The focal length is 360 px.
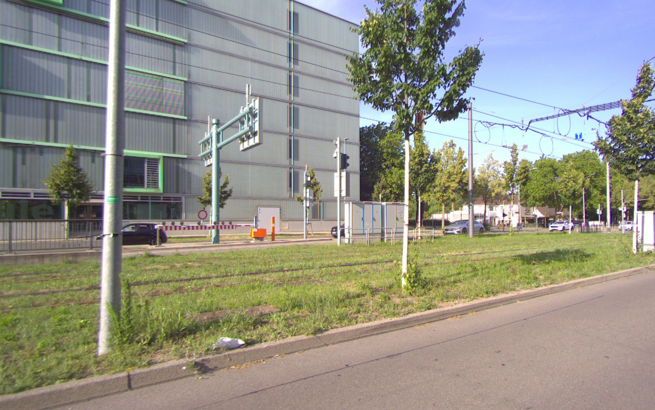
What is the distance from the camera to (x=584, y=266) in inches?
388

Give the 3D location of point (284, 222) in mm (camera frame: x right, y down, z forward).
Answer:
(-4849, 1955, 40760)

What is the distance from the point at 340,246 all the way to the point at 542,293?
10.1 meters

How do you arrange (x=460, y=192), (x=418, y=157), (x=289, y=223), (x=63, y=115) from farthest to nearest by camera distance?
(x=460, y=192), (x=289, y=223), (x=63, y=115), (x=418, y=157)

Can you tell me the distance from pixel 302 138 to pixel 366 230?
2594 centimetres

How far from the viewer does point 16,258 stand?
426 inches

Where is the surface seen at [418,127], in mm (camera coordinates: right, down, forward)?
(1660, -1355, 6573)

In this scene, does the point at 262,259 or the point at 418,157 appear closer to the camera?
the point at 262,259

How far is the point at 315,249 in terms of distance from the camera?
15.2 m

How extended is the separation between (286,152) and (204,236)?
14.9m

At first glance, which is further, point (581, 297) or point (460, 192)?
point (460, 192)

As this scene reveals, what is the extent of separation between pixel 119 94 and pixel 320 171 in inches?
1580

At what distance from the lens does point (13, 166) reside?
32665mm

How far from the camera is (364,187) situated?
54.7m

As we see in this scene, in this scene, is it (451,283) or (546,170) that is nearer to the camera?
(451,283)

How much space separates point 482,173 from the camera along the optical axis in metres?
53.4

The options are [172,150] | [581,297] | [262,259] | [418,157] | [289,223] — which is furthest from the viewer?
[289,223]

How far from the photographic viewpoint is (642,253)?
43.8 ft

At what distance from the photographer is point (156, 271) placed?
8822mm

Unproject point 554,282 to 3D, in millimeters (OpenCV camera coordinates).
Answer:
(4659, 1525, 7318)

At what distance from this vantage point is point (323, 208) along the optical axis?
4398cm

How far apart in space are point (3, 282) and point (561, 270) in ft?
39.9

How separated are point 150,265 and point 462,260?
9.68 meters
